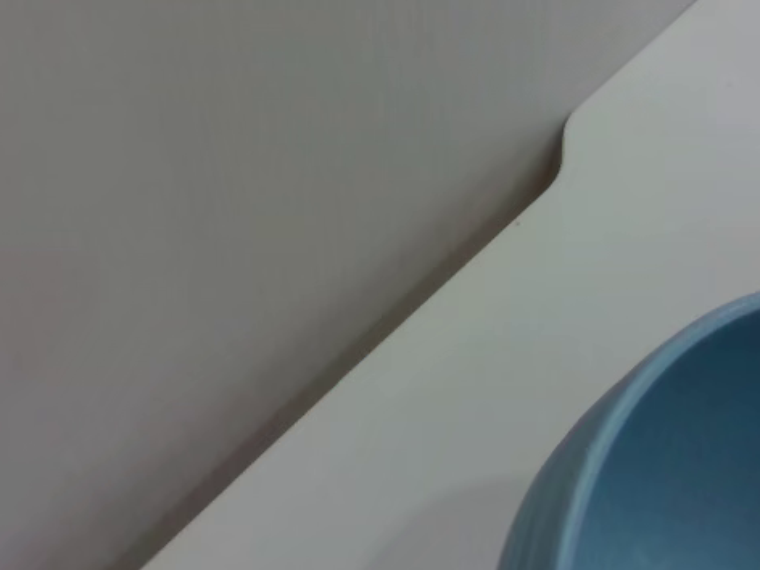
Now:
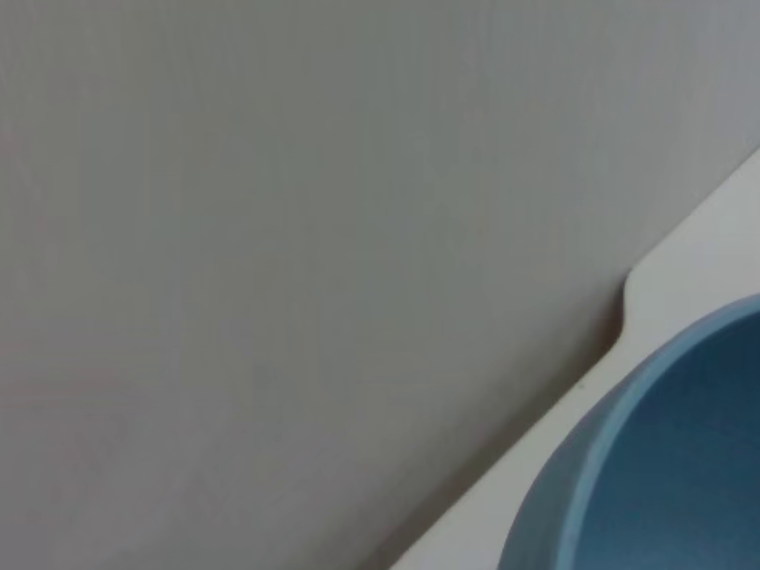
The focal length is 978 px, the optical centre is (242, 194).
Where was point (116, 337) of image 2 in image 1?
[48, 158]
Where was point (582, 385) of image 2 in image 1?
[517, 223]
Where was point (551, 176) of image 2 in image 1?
[496, 11]
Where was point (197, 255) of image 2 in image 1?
[130, 76]
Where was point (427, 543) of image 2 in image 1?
[362, 370]
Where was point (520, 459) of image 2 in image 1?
[455, 292]
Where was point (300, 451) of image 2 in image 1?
[239, 282]
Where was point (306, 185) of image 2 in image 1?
[244, 8]
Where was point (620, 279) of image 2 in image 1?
[561, 122]
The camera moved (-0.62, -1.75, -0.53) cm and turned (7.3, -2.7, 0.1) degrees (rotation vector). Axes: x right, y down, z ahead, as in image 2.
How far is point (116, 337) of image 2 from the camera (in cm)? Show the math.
In image 1: (48, 158)
Lens distortion: small
Without the rotation = (48, 158) rotated by (-7.3, 2.7, -0.1) degrees = (95, 283)
Shift in y = 283 - 337 = -54 px
Pixels from centre = 283 - 194 = 89 px
Depth = (focal length · move down - pixels from centre · move ahead) / shift = (978 · (-1.75) - 89 · (-0.53)) / (-54) = (-1711.5 - (-47.17)) / (-54) = -1664.33 / (-54) = 30.8 cm
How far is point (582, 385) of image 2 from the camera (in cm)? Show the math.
In image 1: (517, 223)
Lens distortion: small
Without the rotation = (517, 223) rotated by (-7.3, 2.7, -0.1) degrees = (571, 350)
Shift in y = 350 - 385 = -35 px
Pixels from centre = 350 - 194 = 156 px
Depth = (focal length · move down - pixels from centre · move ahead) / shift = (978 · (-1.75) - 156 · (-0.53)) / (-35) = (-1711.5 - (-82.68)) / (-35) = -1628.82 / (-35) = 46.5 cm
